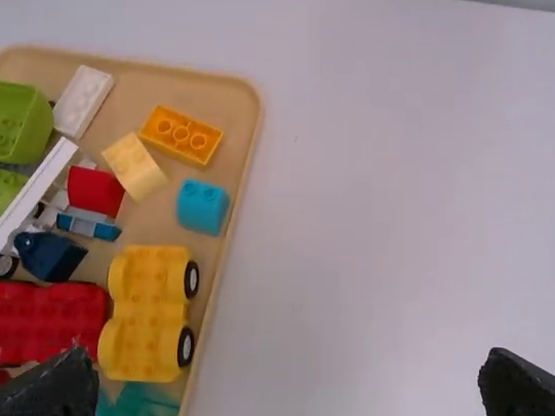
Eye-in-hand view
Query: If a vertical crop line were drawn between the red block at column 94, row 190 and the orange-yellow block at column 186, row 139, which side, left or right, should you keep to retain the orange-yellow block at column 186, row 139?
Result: right
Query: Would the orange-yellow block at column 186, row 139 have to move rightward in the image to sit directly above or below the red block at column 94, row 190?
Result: no
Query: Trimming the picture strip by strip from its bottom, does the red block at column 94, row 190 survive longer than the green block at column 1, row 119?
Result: no
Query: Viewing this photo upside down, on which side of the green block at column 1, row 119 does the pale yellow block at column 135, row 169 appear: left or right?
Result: left
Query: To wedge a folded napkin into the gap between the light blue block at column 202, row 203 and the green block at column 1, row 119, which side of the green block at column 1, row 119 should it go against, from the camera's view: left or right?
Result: right
